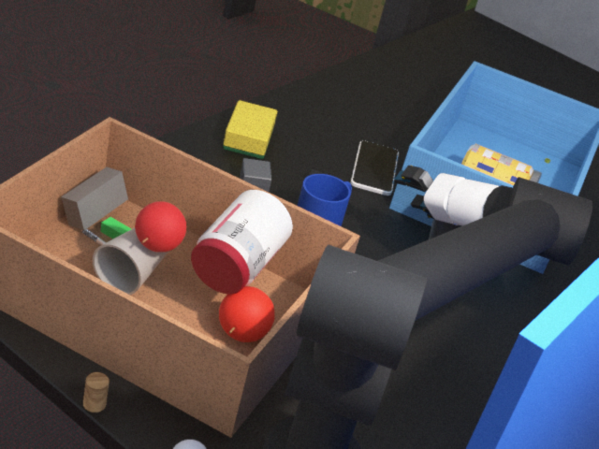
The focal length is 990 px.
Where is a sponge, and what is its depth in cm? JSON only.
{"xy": [250, 129], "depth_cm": 161.2}
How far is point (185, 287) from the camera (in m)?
1.319
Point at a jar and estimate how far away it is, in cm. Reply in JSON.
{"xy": [241, 241], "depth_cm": 119.7}
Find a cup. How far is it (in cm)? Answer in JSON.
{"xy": [120, 264], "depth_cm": 130.7}
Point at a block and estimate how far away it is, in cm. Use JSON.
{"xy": [256, 173], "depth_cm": 151.6}
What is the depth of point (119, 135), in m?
1.395
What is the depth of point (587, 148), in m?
1.793
